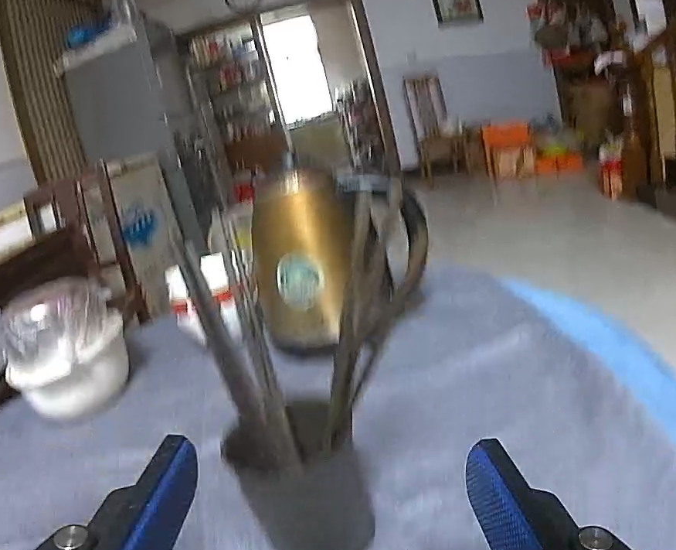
From the camera's viewpoint, the farther of the dark grey utensil cup at (315, 501) and the grey tablecloth at (512, 404) is the grey tablecloth.
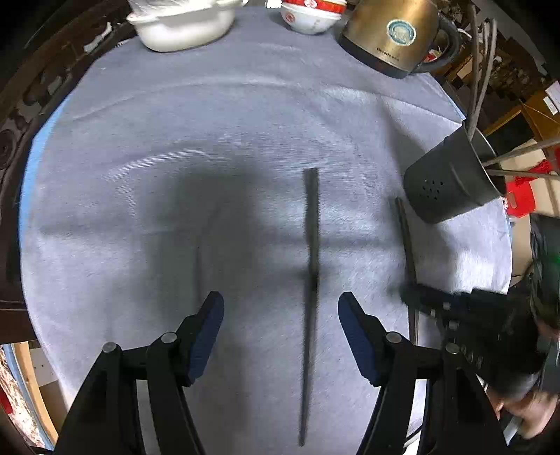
From the camera's viewpoint, the farther of the spot at pixel (388, 215) and the spot at pixel (231, 375) is the spot at pixel (388, 215).
